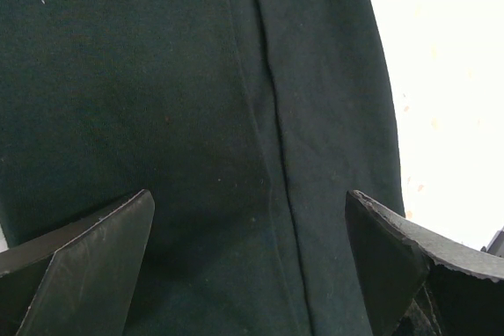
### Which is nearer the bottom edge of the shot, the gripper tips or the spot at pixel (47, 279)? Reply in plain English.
The spot at pixel (47, 279) is nearer the bottom of the shot than the gripper tips.

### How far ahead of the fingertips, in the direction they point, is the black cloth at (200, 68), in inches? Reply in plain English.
To be level with the black cloth at (200, 68), the gripper must still advance 2.0 in.

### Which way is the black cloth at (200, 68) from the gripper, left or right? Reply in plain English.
The black cloth at (200, 68) lies to the gripper's left.

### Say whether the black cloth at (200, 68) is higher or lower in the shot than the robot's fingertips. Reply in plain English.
In the shot, the black cloth at (200, 68) appears higher than the robot's fingertips.

